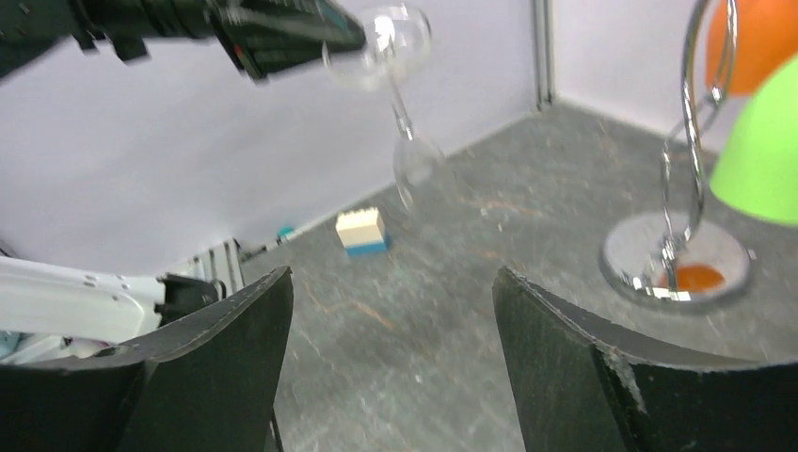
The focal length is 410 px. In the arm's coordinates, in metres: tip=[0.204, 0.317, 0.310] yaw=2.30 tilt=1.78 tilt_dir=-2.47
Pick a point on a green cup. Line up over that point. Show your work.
Green cup: pixel (755, 176)
Spot straight below the gripper: below the image
Gap right in the image ≈ 0.218 m
Gap up in the image ≈ 0.119 m
Image right, in the arm's axes = (cos(yaw), sin(yaw)) = (cos(2.30), sin(2.30)) = (-0.666, 0.746)
Image up, in the arm's axes = (-sin(yaw), cos(yaw)) = (-0.746, -0.666)
Move = gap right × image right + gap up × image up = 0.218 × (-0.666, 0.746) + 0.119 × (-0.746, -0.666) = (-0.234, 0.083) m
Target = tip + move = (0.204, 0.317) + (-0.234, 0.083) = (-0.030, 0.400) m
Distance to move = √((-0.234)² + 0.083²) = 0.248 m
Lined up before the move (within 0.02 m)? 0.248 ≥ 0.02, so no
